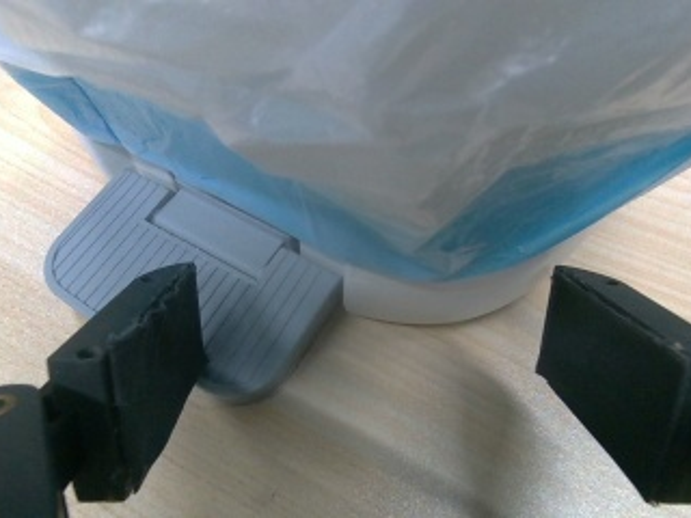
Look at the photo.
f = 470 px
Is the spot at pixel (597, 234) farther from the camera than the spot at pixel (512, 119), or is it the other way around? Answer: The spot at pixel (597, 234).
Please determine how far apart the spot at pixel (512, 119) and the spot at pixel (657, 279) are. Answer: 12.0 centimetres.
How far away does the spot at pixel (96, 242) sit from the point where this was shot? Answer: 10.0 centimetres.
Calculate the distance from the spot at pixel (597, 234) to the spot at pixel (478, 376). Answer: 6.4 centimetres.
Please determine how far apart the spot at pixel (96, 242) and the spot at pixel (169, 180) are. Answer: 2.3 centimetres.
